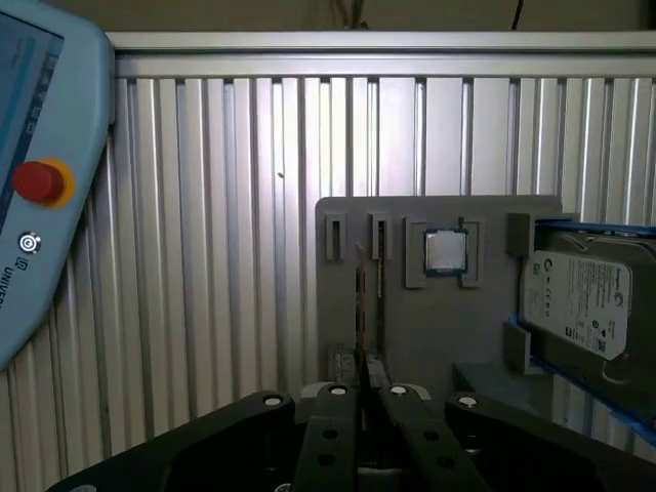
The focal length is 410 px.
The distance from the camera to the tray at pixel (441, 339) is 34.5cm.
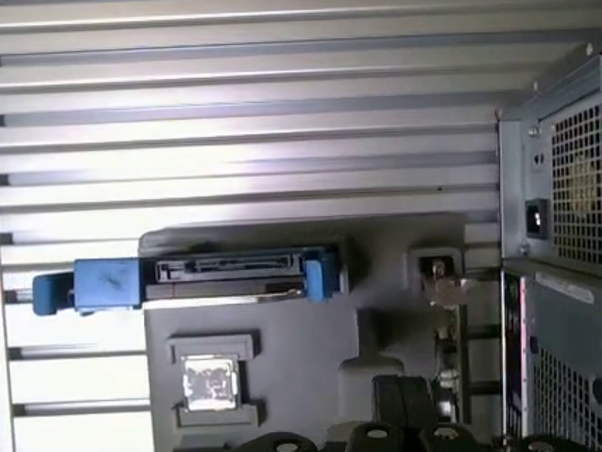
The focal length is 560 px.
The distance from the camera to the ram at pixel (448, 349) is 30.0cm.
